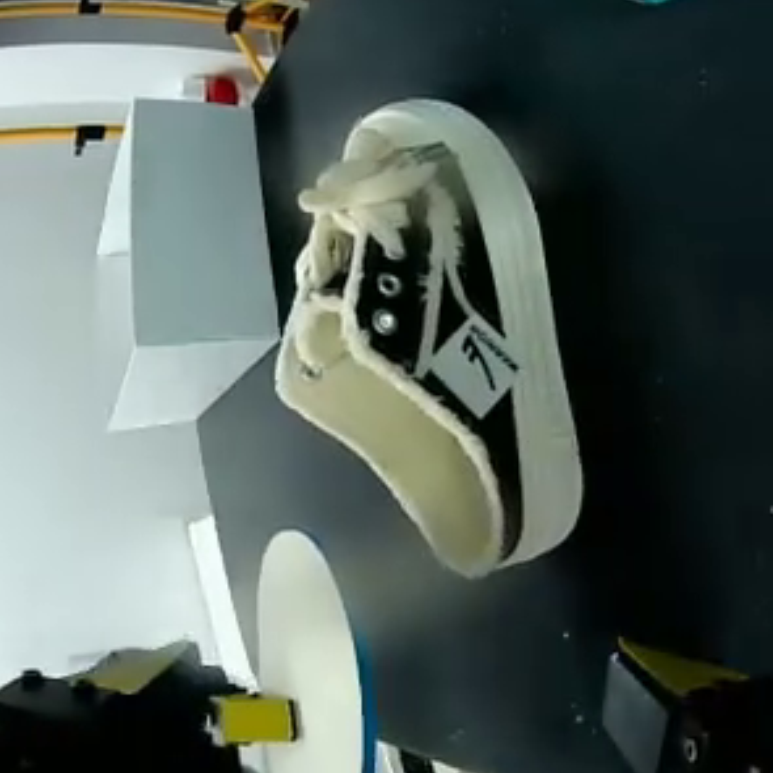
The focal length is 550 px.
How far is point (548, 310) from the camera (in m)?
0.249
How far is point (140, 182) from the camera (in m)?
0.434
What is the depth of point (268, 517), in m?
0.594
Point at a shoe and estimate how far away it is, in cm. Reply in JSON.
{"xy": [417, 357], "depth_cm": 21.9}
